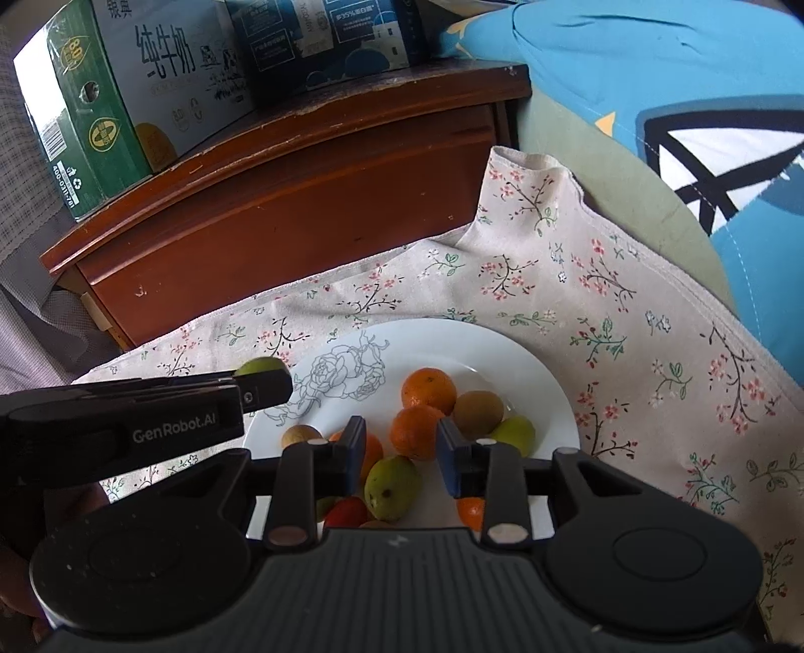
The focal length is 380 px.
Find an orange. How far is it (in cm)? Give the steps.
Pixel: (428, 386)
Endpoints: (402, 384), (457, 394)
Size in the image = √((457 - 402)² + (394 - 384)²) = 56 px
Real size ≈ 3.2 cm
Distance = focal length · real size / size in the image = 380 · 3.2 / 56 = 21.7 cm
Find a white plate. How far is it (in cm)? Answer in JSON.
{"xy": [358, 375], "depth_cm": 26.0}
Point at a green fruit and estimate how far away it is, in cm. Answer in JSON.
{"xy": [395, 479], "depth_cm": 17.6}
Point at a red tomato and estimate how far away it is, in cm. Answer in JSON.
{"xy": [350, 513], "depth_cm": 17.4}
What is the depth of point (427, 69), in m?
0.29
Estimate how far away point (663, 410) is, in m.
0.18
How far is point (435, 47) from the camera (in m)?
0.38
